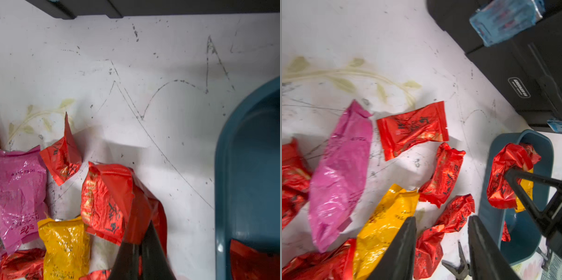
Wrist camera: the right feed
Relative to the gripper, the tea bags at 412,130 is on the left.
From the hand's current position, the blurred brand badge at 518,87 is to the right.
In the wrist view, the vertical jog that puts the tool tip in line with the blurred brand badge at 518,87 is three centimetres up.
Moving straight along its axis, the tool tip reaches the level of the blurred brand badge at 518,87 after twenty-four centimetres.
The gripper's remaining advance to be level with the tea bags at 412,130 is fourteen centimetres.
